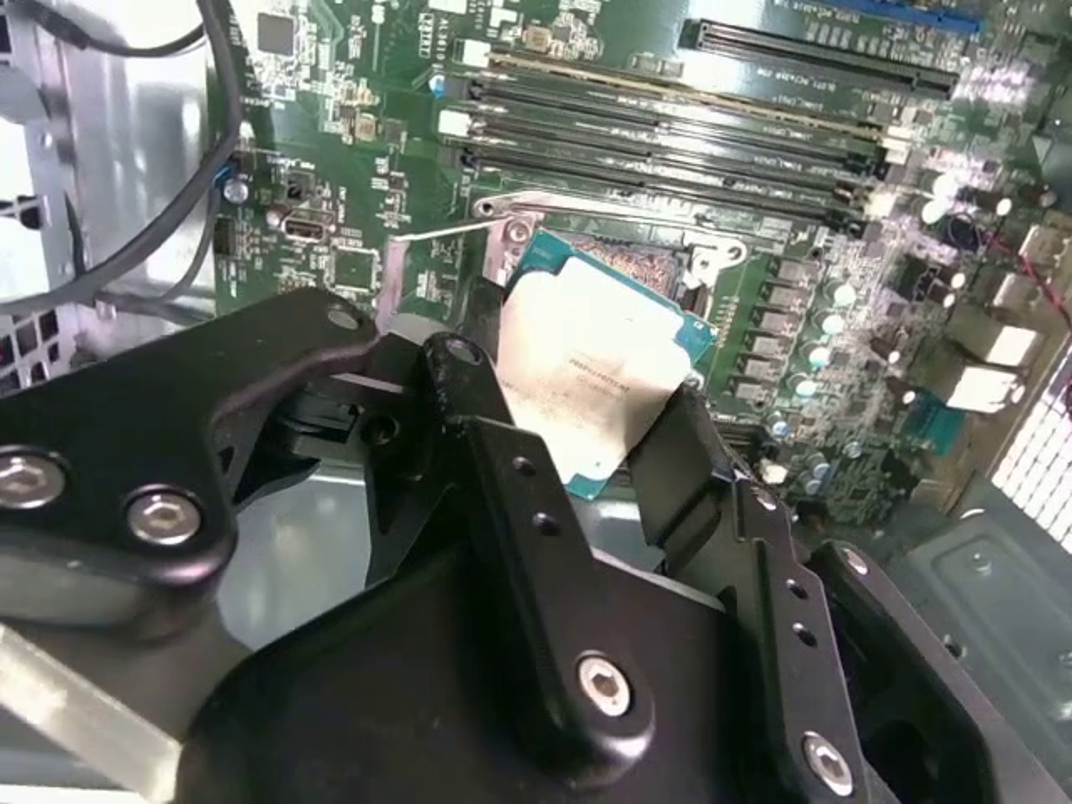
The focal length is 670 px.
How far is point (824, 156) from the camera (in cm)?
23.4
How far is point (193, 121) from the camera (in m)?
0.23
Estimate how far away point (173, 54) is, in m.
0.22
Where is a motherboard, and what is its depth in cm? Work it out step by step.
Position in the image: (813, 171)
Opposite edges: (216, 262), (1057, 262)
Span in pixels = 1057 - 216 = 841 px
Actual span ≈ 31.3 cm
Distance = focal length * actual span / span in pixels = 670 * 31.3 / 841 = 24.9 cm
